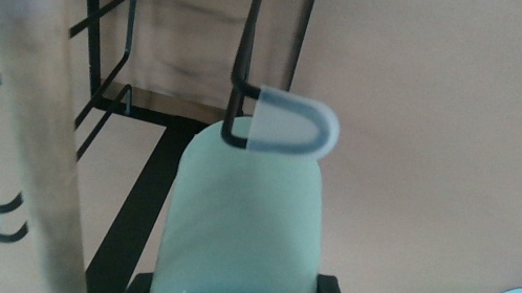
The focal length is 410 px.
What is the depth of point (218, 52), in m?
0.26
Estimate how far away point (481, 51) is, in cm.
24.2
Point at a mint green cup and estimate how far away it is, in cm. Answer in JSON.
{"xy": [234, 291], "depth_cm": 11.5}
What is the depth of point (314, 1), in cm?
23.6
